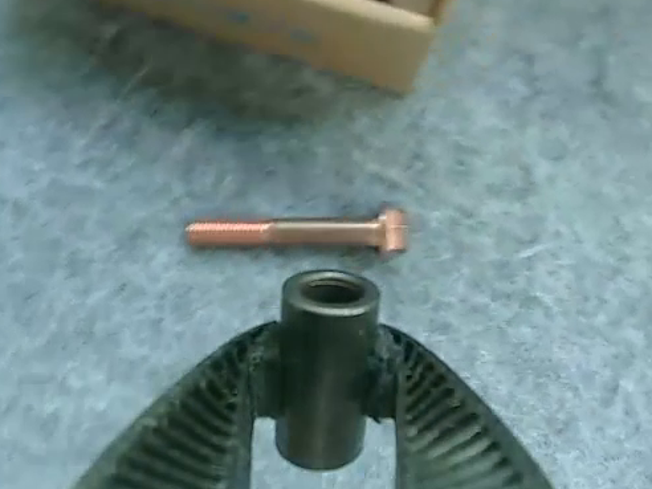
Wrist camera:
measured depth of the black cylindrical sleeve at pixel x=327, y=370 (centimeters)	10.7
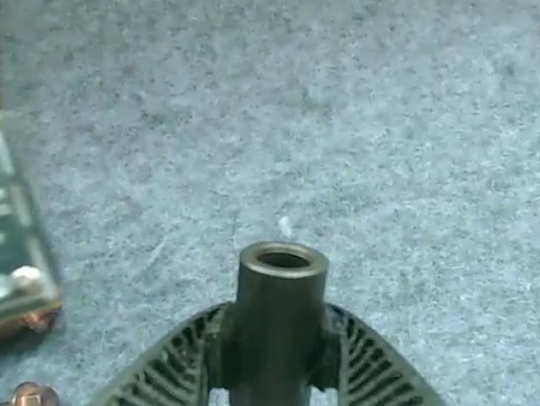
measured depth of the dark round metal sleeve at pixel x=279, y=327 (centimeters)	10.3
